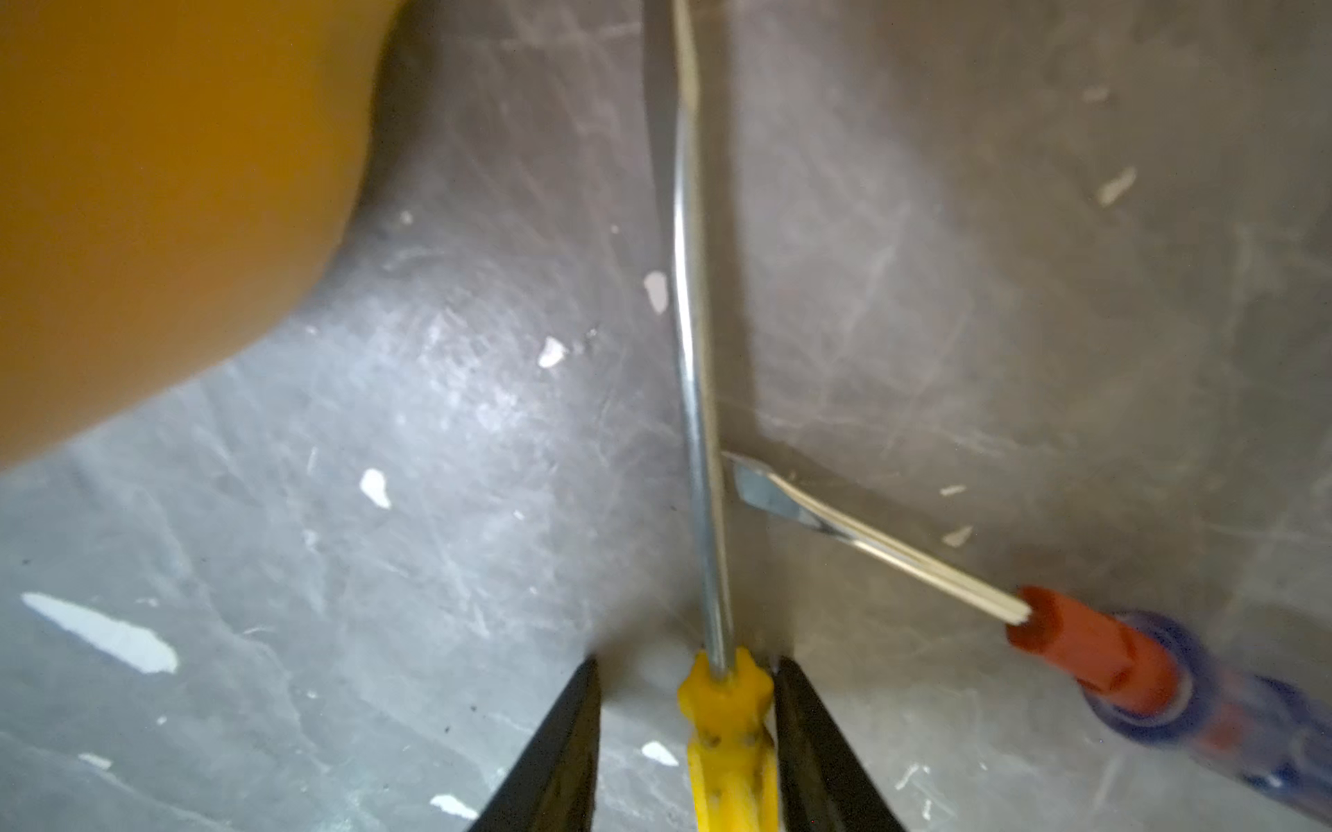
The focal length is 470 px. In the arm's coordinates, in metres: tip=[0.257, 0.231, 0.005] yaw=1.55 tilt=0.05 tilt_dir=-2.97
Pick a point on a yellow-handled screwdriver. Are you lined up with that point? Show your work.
Yellow-handled screwdriver: at (728, 735)
Where the gripper would land: (672, 683)
Gap right in the image ≈ 0.011 m
Gap up in the image ≈ 0.002 m
Image right, in the arm's axes = (cos(yaw), sin(yaw)) = (cos(1.55), sin(1.55)) = (0.021, 1.000)
Image up, in the arm's axes = (-sin(yaw), cos(yaw)) = (-1.000, 0.021)
Move = gap right × image right + gap up × image up = 0.011 × (0.021, 1.000) + 0.002 × (-1.000, 0.021) = (-0.002, 0.011) m
Goal = tip + move = (0.257, 0.231) + (-0.002, 0.011) = (0.255, 0.242) m
Distance to move = √((-0.002)² + 0.011²) = 0.011 m
Lined up (within 0.02 m)? 0.011 < 0.02, so yes
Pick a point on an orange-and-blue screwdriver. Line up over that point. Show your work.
Orange-and-blue screwdriver: at (1095, 647)
Where the gripper would land: (672, 683)
Gap right in the image ≈ 0.067 m
Gap up in the image ≈ 0.024 m
Image right, in the arm's axes = (cos(yaw), sin(yaw)) = (cos(1.55), sin(1.55)) = (0.021, 1.000)
Image up, in the arm's axes = (-sin(yaw), cos(yaw)) = (-1.000, 0.021)
Move = gap right × image right + gap up × image up = 0.067 × (0.021, 1.000) + 0.024 × (-1.000, 0.021) = (-0.023, 0.068) m
Goal = tip + move = (0.257, 0.231) + (-0.023, 0.068) = (0.234, 0.299) m
Distance to move = √((-0.023)² + 0.068²) = 0.072 m
Lined up to begin with (within 0.02 m)? 0.072 ≥ 0.02, so no
